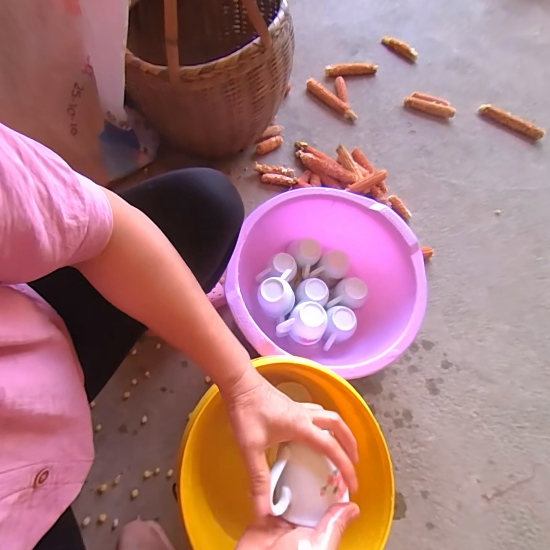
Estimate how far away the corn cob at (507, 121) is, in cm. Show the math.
Opposite edges: (479, 107), (543, 138)
Physical size ≈ 22.5 cm
Size in the image = √((543 − 479)² + (138 − 107)²) = 71 px
Focal length ≈ 310 px
Depth = focal length × physical size / size in the image = 310 × 22.5 / 71 = 98.2 cm
